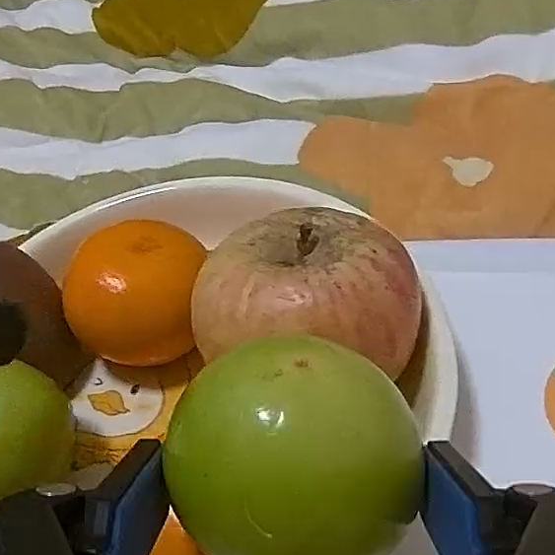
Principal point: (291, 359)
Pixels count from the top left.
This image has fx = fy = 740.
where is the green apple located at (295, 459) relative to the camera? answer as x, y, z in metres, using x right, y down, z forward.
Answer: [0.001, 0.028, 0.115]
